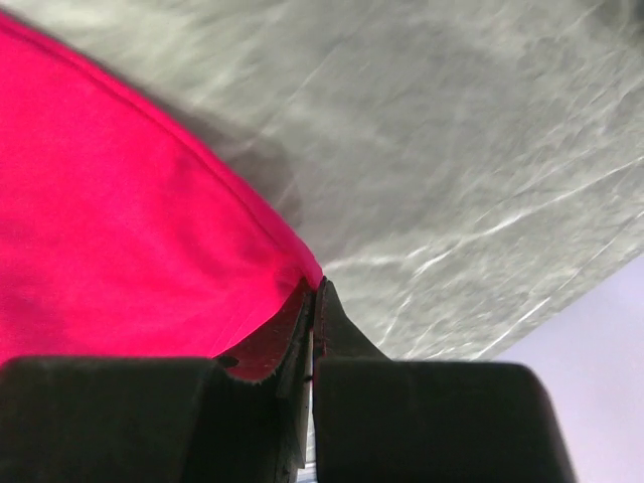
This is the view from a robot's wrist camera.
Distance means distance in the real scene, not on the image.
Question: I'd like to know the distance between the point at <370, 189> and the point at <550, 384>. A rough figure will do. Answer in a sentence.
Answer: The point at <370, 189> and the point at <550, 384> sit about 0.30 m from each other.

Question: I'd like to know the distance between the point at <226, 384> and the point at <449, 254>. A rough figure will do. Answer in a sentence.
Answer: The point at <226, 384> and the point at <449, 254> sit about 0.18 m from each other.

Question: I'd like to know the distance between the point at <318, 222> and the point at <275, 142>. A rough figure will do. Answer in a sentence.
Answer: The point at <318, 222> and the point at <275, 142> sit about 0.04 m from each other.

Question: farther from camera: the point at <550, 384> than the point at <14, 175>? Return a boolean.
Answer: True

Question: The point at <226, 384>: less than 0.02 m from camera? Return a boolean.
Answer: False

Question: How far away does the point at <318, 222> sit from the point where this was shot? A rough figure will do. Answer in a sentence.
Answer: The distance from the camera to the point at <318, 222> comes out to 0.16 m.

